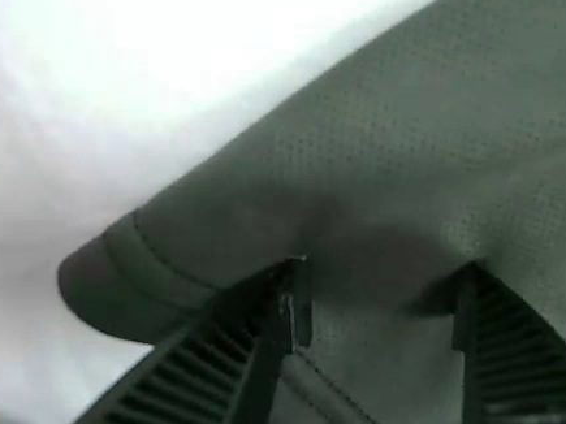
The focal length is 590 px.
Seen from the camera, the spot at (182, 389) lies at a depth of 94 mm.
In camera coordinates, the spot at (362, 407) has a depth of 143 mm.
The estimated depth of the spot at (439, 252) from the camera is 127 mm.
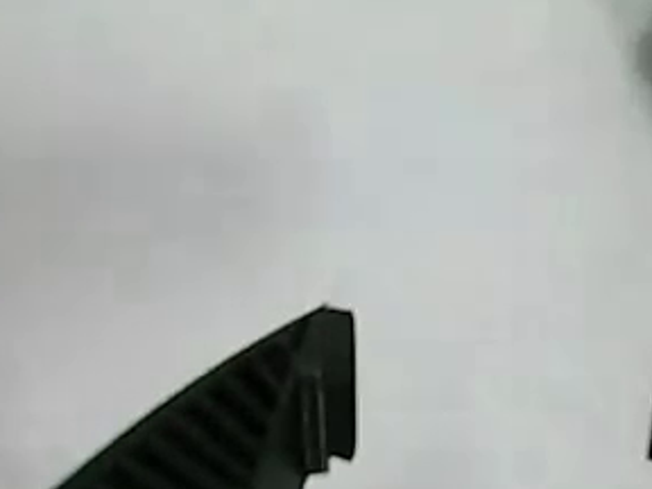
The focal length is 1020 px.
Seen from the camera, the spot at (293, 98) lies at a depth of 204 mm.
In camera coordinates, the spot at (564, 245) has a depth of 203 mm.
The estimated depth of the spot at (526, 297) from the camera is 208 mm.
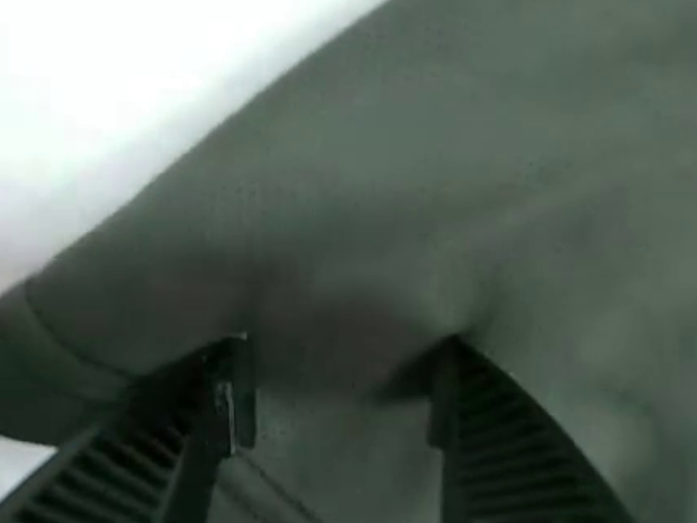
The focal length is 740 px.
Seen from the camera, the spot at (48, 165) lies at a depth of 118 mm.
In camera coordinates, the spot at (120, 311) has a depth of 123 mm.
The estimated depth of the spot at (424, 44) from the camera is 113 mm.
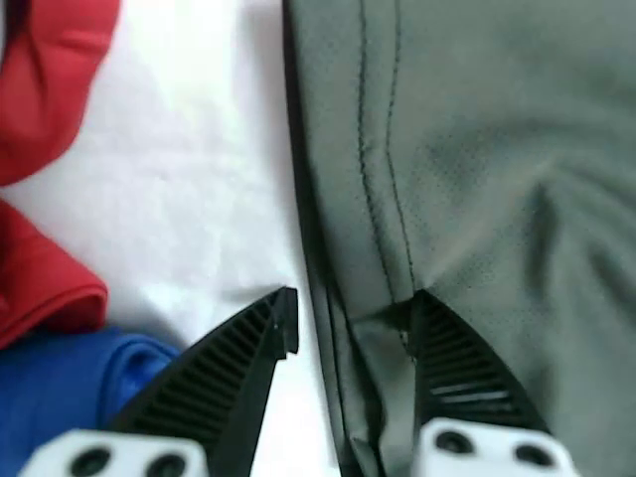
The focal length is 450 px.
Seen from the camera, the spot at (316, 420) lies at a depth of 143 mm.
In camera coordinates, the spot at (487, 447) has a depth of 73 mm.
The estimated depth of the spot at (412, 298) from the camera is 122 mm.
